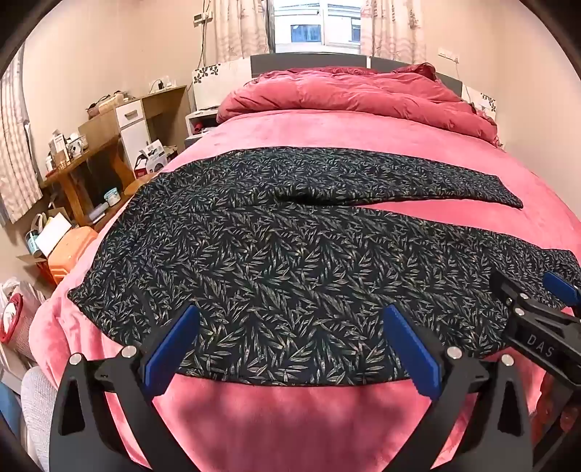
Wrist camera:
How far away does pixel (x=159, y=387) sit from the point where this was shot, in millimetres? Approx. 59 mm.
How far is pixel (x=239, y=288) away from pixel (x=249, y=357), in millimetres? Approx. 73 mm.
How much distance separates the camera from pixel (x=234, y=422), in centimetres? Approx. 12.4 cm.
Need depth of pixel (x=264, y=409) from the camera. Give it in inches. Approx. 5.3 in.
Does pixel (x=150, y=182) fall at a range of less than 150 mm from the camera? No.
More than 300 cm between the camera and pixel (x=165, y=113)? No.
